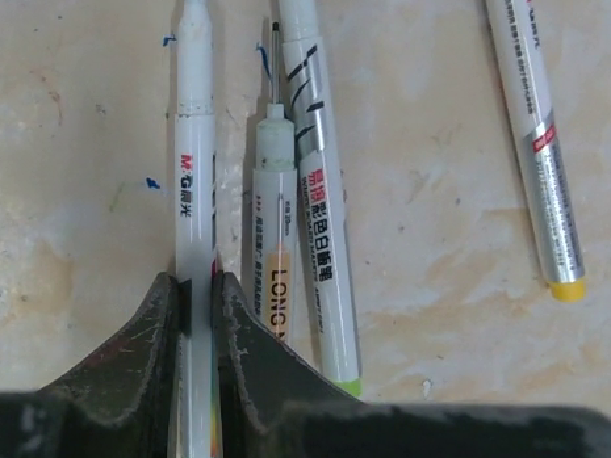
Question: Who's closer to the camera, the surface at column 375, row 215 or the uncapped pens at column 195, row 58?
Answer: The uncapped pens at column 195, row 58

Question: From where the camera stands, is the surface at column 598, row 63 or the uncapped green-tipped pen at column 195, row 124 closer?
Answer: The uncapped green-tipped pen at column 195, row 124

Question: How far away from the viewer does the surface at column 133, row 142 sit in millimeters? Roughly is fine.
Answer: Approx. 135 millimeters

Question: Of the surface at column 515, row 323 and the surface at column 338, row 372, which sits deeper in the scene?
Answer: The surface at column 515, row 323

Question: What is the depth value of the surface at column 193, row 335 in millimeters? Roughly is fine.
Answer: Approx. 143 millimeters

Question: The uncapped pens at column 195, row 58 and the uncapped green-tipped pen at column 195, row 124: distance in millimeters? Roughly is fine.
Answer: Approx. 15 millimeters

